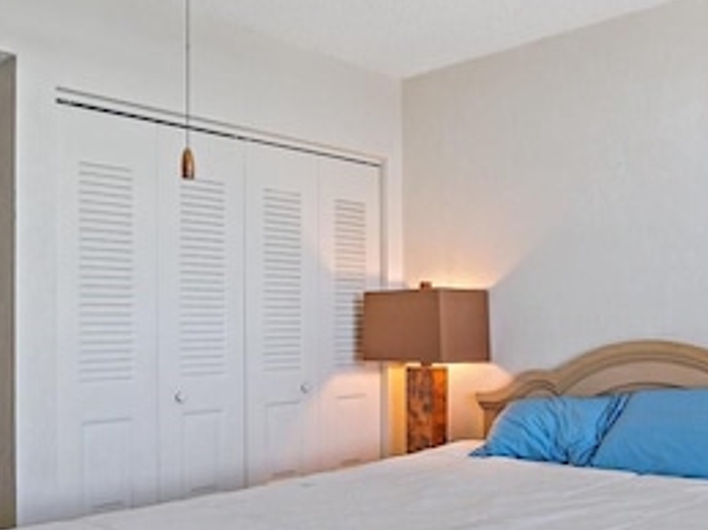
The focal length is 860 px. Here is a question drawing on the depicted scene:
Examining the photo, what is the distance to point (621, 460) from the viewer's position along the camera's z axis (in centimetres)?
256

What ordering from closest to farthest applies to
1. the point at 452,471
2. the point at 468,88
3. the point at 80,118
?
the point at 452,471, the point at 80,118, the point at 468,88

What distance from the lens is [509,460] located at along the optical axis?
2.80 meters

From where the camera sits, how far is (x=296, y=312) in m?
3.63

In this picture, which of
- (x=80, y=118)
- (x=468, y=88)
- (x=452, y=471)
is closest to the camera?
(x=452, y=471)

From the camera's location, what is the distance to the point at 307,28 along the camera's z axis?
3450 millimetres

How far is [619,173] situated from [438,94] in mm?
1039

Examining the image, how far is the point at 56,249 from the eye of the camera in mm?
2991

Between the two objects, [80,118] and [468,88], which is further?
[468,88]

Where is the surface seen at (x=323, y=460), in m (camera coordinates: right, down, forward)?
(-0.12, 0.84, 3.67)

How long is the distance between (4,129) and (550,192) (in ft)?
6.38

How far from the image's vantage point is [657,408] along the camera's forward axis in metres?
2.59

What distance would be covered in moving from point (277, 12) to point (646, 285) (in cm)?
168

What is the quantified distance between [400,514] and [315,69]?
2.22 metres

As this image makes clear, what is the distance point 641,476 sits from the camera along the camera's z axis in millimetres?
2434

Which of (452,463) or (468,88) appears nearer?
(452,463)

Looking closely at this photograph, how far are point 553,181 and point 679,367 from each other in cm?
92

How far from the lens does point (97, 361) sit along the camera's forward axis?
3.05 m

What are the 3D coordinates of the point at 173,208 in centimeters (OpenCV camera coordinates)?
(-65, -20, 330)

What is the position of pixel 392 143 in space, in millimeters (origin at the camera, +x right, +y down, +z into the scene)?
(192, -549, 4002)

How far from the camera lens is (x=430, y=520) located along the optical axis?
1991 millimetres

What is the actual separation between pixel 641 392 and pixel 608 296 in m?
0.48

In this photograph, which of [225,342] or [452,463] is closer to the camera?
[452,463]
